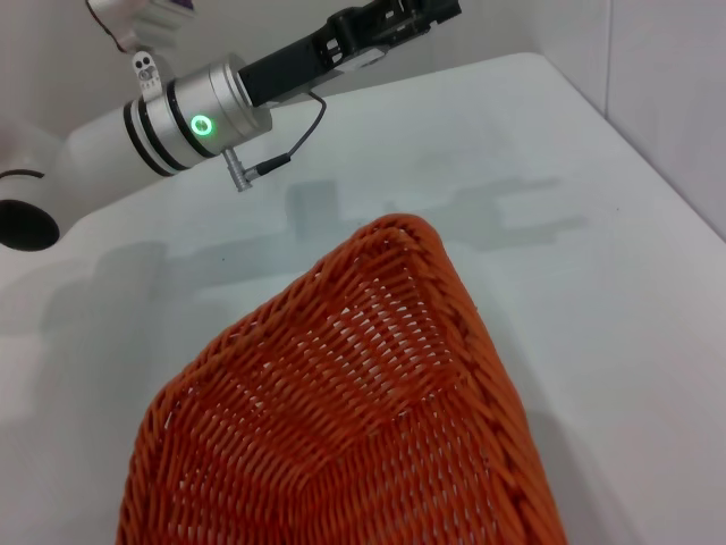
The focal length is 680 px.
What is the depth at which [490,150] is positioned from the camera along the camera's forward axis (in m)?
0.722

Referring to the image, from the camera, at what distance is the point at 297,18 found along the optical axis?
85.8cm

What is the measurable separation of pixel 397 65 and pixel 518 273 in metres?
0.460

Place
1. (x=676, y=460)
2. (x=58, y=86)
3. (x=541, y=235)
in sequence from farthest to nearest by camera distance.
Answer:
(x=58, y=86), (x=541, y=235), (x=676, y=460)

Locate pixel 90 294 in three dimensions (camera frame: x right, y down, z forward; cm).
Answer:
(-27.2, 2.0, 67.1)

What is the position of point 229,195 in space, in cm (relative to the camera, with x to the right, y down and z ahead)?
(-15.8, -8.8, 76.9)

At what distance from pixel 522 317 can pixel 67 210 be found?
14.56 inches

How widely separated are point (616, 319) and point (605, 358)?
0.039 meters

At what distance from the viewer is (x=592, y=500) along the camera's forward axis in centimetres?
40.6

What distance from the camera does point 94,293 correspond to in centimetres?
67.2

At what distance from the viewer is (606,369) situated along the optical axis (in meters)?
0.476

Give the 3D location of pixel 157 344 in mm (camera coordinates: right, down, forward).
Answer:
(-185, 61, 598)

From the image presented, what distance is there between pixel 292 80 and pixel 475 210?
0.710 ft

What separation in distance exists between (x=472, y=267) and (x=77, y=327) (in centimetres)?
36.3

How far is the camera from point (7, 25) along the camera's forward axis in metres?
0.828

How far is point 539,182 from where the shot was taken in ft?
2.159

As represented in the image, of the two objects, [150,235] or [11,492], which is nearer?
[11,492]

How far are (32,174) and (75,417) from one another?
19.2 centimetres

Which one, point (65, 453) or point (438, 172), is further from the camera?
point (438, 172)

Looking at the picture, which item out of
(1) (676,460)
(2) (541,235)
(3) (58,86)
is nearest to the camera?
(1) (676,460)

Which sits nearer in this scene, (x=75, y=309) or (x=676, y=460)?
(x=676, y=460)

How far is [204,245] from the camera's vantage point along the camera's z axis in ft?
2.302

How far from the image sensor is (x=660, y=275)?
531 mm
